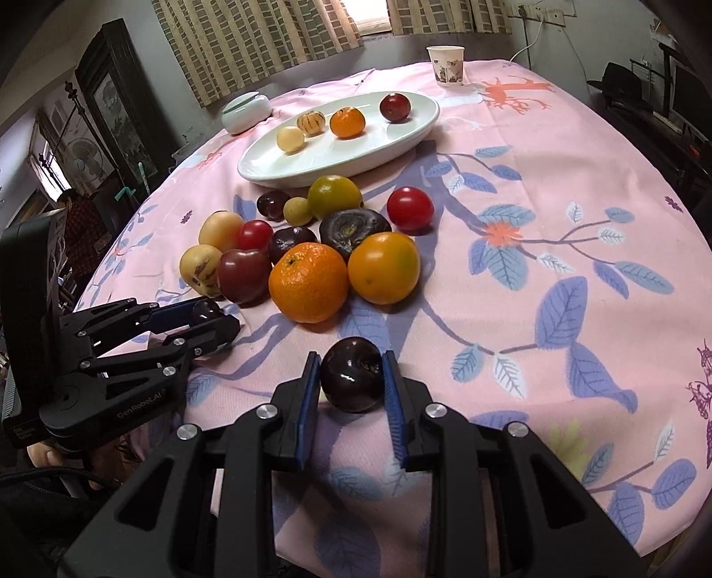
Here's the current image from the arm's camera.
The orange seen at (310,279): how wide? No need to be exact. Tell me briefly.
roughly 4 cm

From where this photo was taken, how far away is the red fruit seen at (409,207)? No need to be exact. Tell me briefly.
I'd estimate 17 cm.

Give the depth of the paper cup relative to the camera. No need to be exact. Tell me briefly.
Maybe 36 cm.

